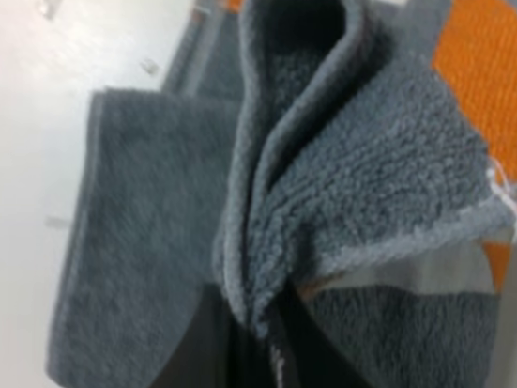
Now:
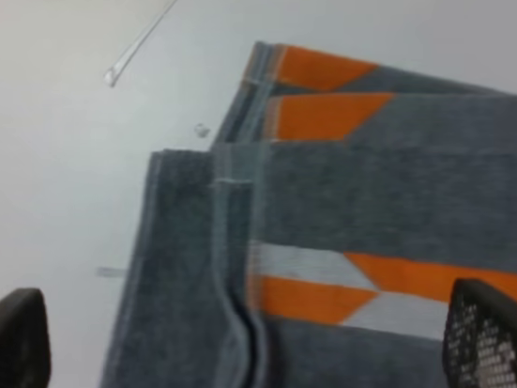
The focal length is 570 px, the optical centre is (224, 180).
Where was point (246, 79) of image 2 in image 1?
[196, 7]
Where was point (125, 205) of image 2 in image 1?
[68, 150]
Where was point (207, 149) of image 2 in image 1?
[156, 87]
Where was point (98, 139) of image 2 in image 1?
[35, 78]
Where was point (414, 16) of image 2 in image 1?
out of view
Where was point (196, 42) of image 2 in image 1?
out of view
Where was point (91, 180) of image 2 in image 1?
[29, 124]
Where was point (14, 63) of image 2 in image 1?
out of view
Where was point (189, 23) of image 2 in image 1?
out of view
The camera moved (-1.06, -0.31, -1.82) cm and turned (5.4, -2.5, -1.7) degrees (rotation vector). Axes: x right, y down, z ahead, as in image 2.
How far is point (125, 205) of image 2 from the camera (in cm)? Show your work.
Match in image 1: (68, 150)
Lens distortion: small
Corrected for the turn = (68, 150) rotated by (-5.4, 2.5, 1.7) degrees = (95, 200)
Parallax in x = 95 - 125 = -30 px
Pixels from centre = 95 - 224 = -129 px
Depth = (focal length * move right - pixels from centre * move ahead) / parallax = (570 * (-1.06) - (-129) * (-1.82)) / (-30) = (-604.2 - 234.78) / (-30) = -838.98 / (-30) = 28.0 cm
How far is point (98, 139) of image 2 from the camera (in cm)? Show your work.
Match in image 1: (35, 78)
Lens distortion: small
Corrected for the turn = (35, 78) rotated by (-5.4, 2.5, 1.7) degrees = (67, 129)
Parallax in x = 67 - 98 = -31 px
Pixels from centre = 67 - 224 = -157 px
Depth = (focal length * move right - pixels from centre * move ahead) / parallax = (570 * (-1.06) - (-157) * (-1.82)) / (-31) = (-604.2 - 285.74) / (-31) = -889.94 / (-31) = 28.7 cm
